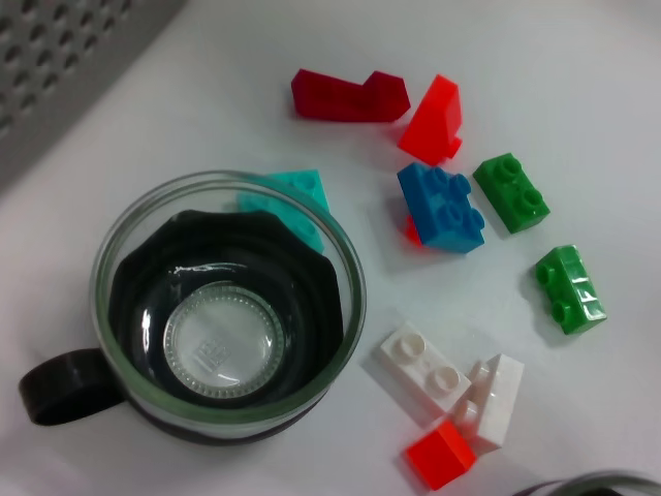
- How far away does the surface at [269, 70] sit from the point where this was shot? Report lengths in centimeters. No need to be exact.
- 27 cm
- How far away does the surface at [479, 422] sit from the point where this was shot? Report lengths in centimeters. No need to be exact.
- 21 cm
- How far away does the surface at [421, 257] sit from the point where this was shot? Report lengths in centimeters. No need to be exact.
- 25 cm
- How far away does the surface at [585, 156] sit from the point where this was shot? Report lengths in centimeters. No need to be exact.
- 29 cm
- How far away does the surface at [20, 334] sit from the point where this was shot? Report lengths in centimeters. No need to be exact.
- 20 cm
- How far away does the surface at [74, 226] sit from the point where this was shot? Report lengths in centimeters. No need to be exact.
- 22 cm
